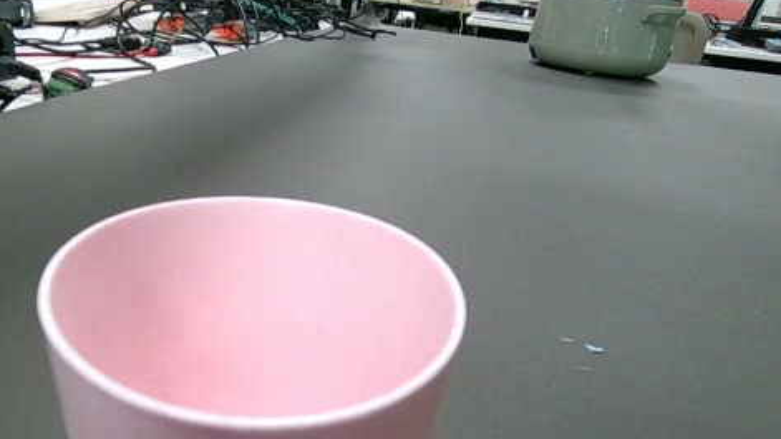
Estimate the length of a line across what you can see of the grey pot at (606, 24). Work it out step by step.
Physical size ≈ 22.8 cm
Edges: (541, 0), (675, 29)
Apparent size = sqrt((675 - 541)^2 + (29 - 0)^2) = 137 px
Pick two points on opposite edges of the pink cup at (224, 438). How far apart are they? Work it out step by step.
Physical size ≈ 5.6 cm
Edges: (70, 438), (426, 438)
Apparent size = 426 - 70 = 356 px
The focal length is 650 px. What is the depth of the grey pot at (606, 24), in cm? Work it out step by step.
Distance = focal length * physical size / apparent size = 650 * 22.8 / 137 = 108.2 cm
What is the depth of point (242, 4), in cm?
127.8
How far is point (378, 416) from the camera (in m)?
0.089
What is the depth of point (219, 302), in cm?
14.4
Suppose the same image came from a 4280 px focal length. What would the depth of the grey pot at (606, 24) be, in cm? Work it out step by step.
Distance = focal length * physical size / apparent size = 4280 * 22.8 / 137 = 712.3 cm
